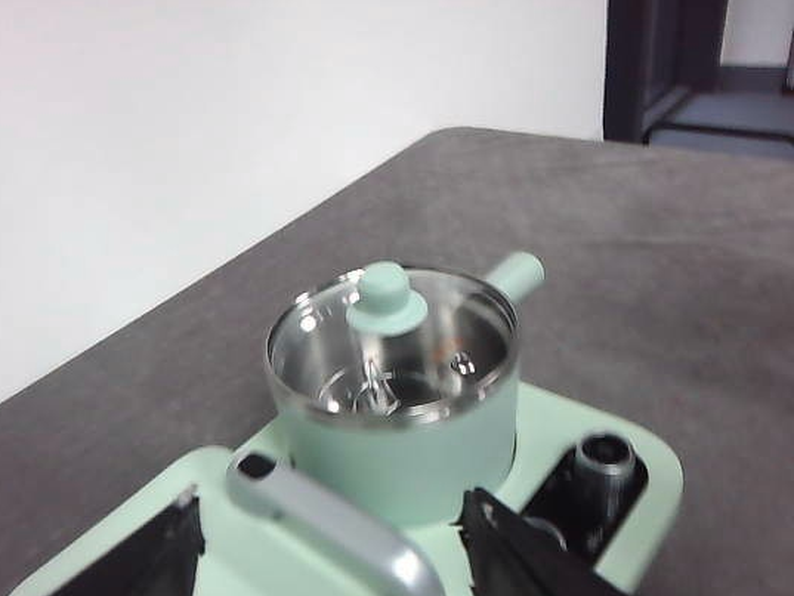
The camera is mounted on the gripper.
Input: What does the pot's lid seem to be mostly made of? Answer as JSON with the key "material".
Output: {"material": "glass"}
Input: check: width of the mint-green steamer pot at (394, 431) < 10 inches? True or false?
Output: True
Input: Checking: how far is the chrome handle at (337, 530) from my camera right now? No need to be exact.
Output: 13 inches
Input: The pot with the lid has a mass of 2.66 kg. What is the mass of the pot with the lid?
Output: The pot with the lid has a mass of 2.66 kg.
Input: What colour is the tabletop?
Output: Dark grey
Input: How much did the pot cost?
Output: I can't tell the pot's price from the photo.
